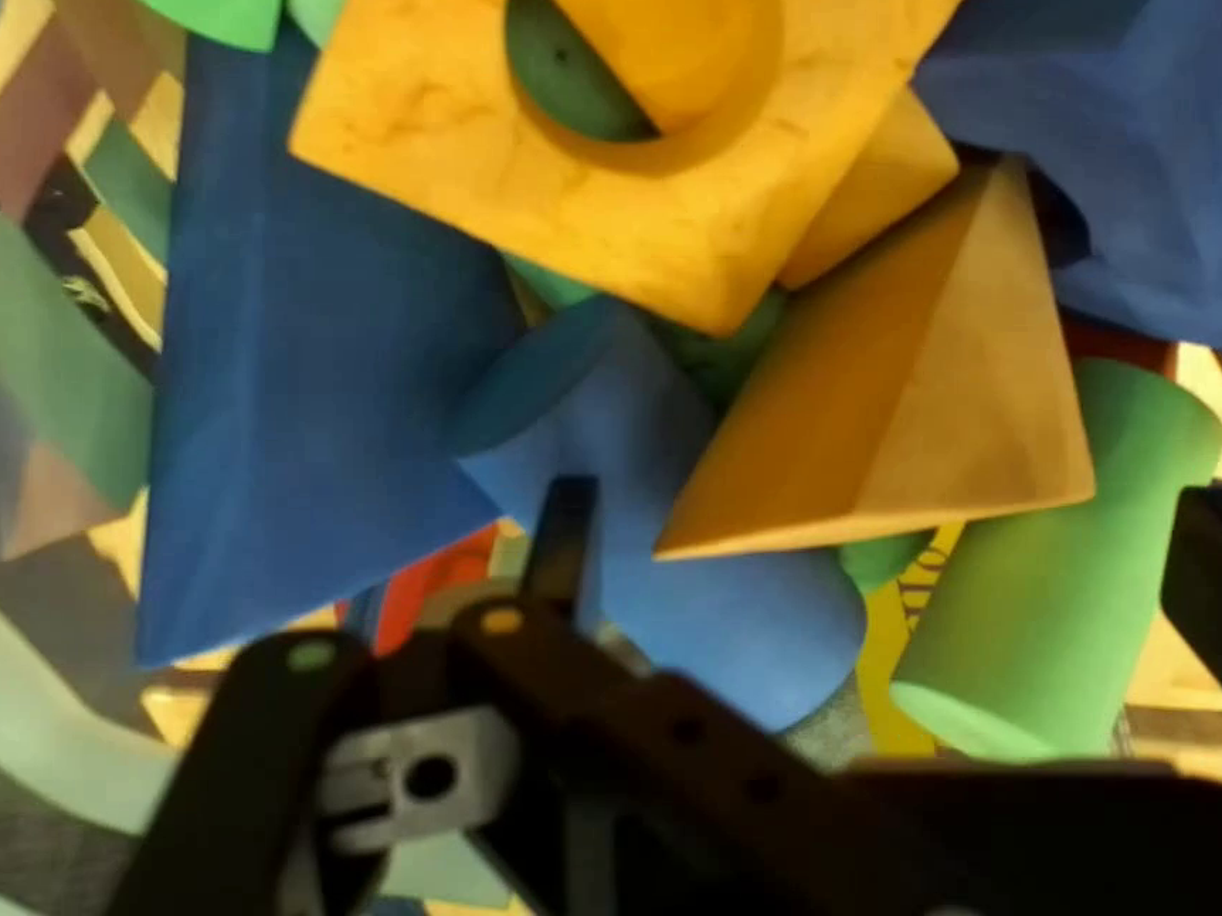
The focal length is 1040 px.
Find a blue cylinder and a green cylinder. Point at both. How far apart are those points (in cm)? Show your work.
Blue cylinder: at (586, 407), depth: about 15.9 cm
Green cylinder: at (1027, 641), depth: about 18.0 cm
Difference across the image: about 8.4 cm
Depth difference = 18.0 - 15.9 = 2.1 cm
Total distance = sqrt(difference across the image^2 + depth difference^2) = sqrt(8.4^2 + 2.1^2) = 8.7 cm
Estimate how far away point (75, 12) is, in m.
0.171
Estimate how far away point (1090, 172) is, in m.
0.167
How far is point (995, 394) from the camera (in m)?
0.162
